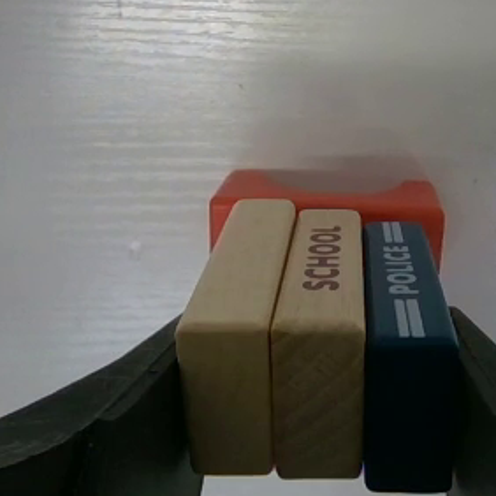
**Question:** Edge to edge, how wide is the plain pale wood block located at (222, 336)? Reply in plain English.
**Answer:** The width of the plain pale wood block located at (222, 336) is 0.015 metres.

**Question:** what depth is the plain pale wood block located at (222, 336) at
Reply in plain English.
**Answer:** The plain pale wood block located at (222, 336) sits 0.107 metres from the camera.

